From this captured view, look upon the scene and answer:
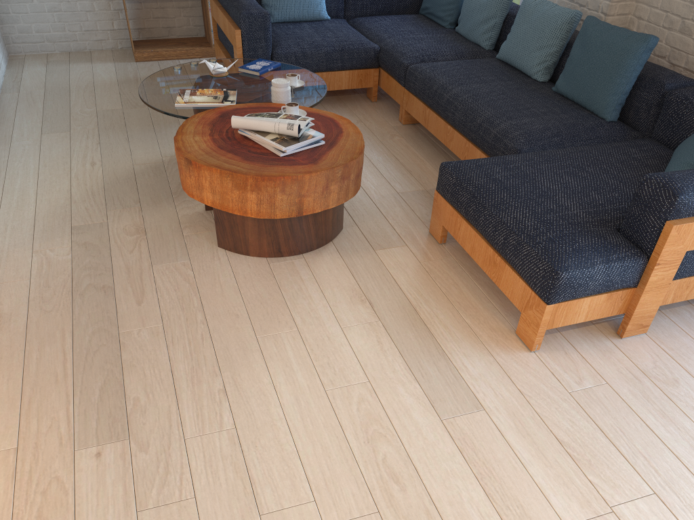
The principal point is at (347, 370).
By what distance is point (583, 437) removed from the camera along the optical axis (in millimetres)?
2080

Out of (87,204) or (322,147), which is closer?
(322,147)

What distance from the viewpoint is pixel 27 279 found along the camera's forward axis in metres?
2.67

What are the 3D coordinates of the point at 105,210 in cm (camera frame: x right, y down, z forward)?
(-129, -85, 315)

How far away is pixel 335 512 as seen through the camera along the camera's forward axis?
182 centimetres

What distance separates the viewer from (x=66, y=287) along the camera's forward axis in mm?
2630

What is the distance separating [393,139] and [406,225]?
45.7 inches

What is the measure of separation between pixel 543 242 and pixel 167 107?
83.1 inches

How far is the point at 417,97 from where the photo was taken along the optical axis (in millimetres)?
3897

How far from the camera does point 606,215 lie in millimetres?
2431

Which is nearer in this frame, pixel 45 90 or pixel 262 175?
pixel 262 175

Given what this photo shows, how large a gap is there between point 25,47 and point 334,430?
16.3ft

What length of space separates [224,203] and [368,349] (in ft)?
3.14

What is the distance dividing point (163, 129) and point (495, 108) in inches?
85.6

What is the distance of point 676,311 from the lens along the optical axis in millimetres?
2649

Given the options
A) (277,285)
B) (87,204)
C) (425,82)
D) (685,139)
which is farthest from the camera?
(425,82)

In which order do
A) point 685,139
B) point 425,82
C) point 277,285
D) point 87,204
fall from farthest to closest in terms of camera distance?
1. point 425,82
2. point 87,204
3. point 685,139
4. point 277,285

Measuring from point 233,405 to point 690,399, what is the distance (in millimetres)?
1716

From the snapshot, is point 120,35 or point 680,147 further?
point 120,35

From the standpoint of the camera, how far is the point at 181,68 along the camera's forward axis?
3.59 meters

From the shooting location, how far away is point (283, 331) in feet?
8.06

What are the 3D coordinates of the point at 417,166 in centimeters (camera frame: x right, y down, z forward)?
(44, -127, 368)

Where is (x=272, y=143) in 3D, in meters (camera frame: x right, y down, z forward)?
(-0.33, -1.02, 2.65)
